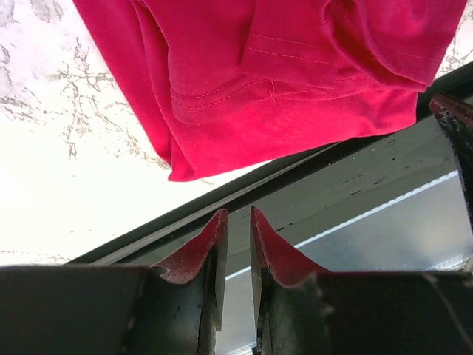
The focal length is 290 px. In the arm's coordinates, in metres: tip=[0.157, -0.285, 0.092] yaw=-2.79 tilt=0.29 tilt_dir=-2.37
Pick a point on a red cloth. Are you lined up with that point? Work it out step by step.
Red cloth: at (232, 84)
Spot straight below the gripper: (211, 138)
Error right in the image ≈ 0.012 m
Error up in the image ≈ 0.045 m
Image right, in the arm's axes = (cos(yaw), sin(yaw)) = (cos(-2.79), sin(-2.79)) = (-0.939, -0.344)
Image up, in the arm's axes = (-sin(yaw), cos(yaw)) = (0.344, -0.939)
Move = error right * image right + error up * image up = 0.012 * (-0.939, -0.344) + 0.045 * (0.344, -0.939) = (0.004, -0.046) m
New position = tip + move = (0.157, -0.285) + (0.004, -0.046) = (0.161, -0.331) m
Length of the move = sqrt(0.004^2 + (-0.046)^2) = 0.046 m
Lined up (within 0.02 m)? 0.046 >= 0.02, so no
